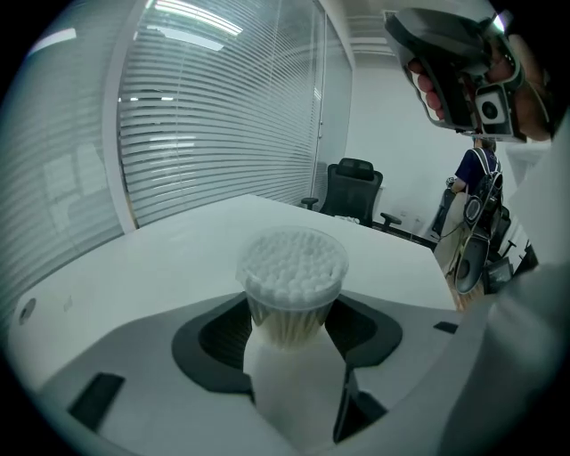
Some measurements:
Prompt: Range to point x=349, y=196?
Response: 111.1 cm from the camera.

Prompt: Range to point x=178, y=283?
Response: 13.6 cm from the camera.

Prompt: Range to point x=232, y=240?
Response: 23.2 cm from the camera.

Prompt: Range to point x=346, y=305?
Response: 6.6 cm from the camera.

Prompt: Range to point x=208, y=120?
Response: 31.2 cm from the camera.

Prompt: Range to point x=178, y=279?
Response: 14.3 cm from the camera.

